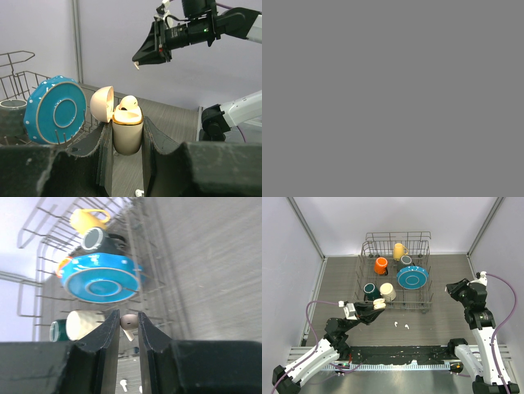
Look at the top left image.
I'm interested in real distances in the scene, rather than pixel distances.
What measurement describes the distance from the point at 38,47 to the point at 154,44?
57.0 cm

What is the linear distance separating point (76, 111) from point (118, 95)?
17.38 inches

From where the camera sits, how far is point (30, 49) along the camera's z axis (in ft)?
2.244

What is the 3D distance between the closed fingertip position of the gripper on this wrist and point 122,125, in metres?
0.039

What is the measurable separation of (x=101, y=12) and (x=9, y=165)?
2.984 ft

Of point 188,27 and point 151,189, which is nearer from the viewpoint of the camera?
point 151,189

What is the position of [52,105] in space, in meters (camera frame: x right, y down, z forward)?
(-0.193, 0.014, 0.393)

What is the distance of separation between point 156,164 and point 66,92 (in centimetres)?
40.6

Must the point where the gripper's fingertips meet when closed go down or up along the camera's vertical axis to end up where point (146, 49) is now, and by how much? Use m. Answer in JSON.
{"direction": "up", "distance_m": 0.153}

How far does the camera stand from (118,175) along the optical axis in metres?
0.430

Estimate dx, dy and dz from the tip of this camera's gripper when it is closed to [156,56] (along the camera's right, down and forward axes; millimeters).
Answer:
(72, -134, 288)

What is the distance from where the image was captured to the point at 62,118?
0.427 m

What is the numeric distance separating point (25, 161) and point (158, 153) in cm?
4.5

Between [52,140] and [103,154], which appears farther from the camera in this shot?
[52,140]

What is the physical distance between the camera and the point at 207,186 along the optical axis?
0.099 feet

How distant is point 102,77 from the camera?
37.77 inches

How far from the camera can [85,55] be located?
37.35 inches

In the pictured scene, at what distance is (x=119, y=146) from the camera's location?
0.117m

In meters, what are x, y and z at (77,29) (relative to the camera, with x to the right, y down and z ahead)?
(-0.300, -0.387, 0.884)

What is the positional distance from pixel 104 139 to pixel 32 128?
0.344m

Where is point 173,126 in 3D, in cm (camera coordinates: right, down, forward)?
(16.8, 10.8, 64.2)

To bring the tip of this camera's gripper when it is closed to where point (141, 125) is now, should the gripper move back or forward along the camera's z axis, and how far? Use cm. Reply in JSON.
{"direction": "back", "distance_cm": 3.3}

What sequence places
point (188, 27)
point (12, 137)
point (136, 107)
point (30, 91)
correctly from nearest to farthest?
1. point (136, 107)
2. point (188, 27)
3. point (12, 137)
4. point (30, 91)

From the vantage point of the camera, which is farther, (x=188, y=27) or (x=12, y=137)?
(x=12, y=137)

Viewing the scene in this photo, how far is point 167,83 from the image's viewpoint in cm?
81.8

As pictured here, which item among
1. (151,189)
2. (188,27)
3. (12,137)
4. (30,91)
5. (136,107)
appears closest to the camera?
(151,189)

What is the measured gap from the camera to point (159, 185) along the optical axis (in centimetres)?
6.1
